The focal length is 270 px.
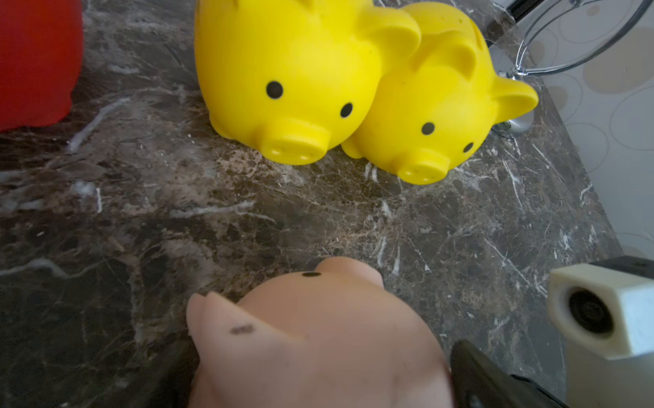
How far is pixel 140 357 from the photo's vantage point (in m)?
0.123

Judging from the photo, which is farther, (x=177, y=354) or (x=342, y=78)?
(x=342, y=78)

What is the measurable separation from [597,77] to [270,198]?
0.720 metres

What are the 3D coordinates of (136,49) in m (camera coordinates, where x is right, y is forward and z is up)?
(-0.119, 0.165, 0.091)

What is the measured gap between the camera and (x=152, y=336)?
0.128 m

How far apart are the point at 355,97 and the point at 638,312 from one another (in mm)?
144

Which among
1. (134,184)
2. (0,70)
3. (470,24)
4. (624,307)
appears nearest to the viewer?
(0,70)

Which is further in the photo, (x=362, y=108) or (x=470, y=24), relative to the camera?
(x=470, y=24)

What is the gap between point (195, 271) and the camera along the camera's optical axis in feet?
0.476

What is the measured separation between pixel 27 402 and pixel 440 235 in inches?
10.83

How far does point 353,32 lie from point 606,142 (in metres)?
0.692

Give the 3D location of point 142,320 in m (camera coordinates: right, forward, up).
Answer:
(-0.090, 0.127, -0.053)

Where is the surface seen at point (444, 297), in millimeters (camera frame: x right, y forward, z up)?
(100, 234, -75)

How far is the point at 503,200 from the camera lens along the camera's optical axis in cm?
33.4

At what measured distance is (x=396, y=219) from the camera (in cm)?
23.3

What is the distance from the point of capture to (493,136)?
0.372 meters

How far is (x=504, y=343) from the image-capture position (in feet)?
0.837

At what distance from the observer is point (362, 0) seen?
122 mm

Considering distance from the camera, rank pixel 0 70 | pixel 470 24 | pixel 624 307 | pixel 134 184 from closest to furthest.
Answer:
pixel 0 70, pixel 624 307, pixel 134 184, pixel 470 24

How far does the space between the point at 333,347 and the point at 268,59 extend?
104mm

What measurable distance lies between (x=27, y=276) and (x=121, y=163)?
0.061m

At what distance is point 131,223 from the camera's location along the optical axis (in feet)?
0.449
